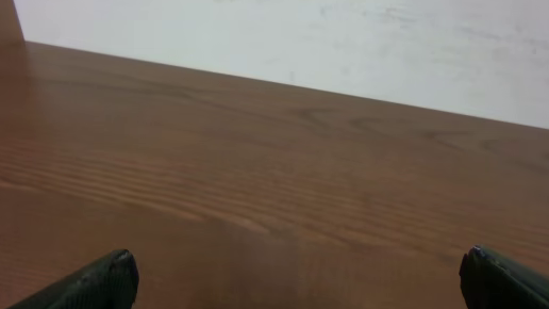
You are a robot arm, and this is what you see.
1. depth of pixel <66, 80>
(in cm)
About 53.7 cm
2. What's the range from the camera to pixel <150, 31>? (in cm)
About 59.9 cm
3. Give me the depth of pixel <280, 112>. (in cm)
About 52.4 cm
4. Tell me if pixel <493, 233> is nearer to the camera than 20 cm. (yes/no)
No
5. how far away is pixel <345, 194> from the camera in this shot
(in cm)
About 37.8 cm
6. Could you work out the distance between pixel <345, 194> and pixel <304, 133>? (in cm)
About 12.8 cm
